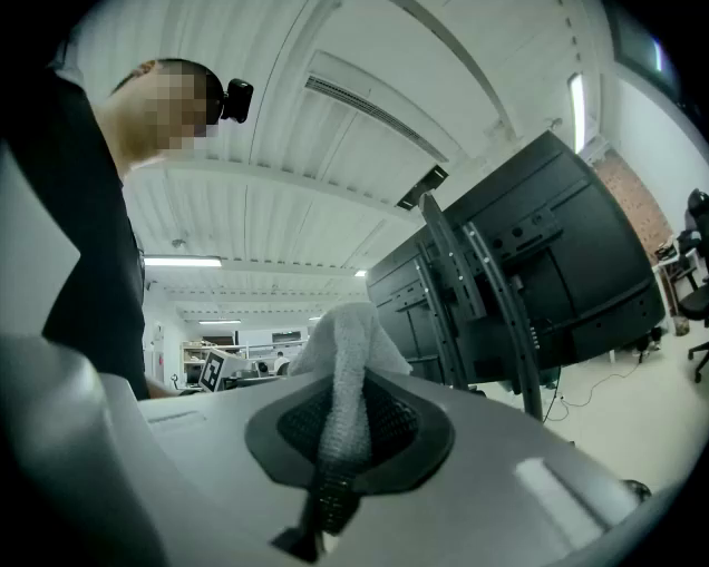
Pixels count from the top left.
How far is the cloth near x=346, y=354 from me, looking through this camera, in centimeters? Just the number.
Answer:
9.4
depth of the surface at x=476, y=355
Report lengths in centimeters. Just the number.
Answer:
48.0
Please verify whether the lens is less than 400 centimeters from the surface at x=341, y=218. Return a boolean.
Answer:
true
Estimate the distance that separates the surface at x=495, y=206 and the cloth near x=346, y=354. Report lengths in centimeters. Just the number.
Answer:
71.1
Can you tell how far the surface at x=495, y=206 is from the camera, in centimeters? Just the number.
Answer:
46.9
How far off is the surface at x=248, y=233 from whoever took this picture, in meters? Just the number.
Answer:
2.092
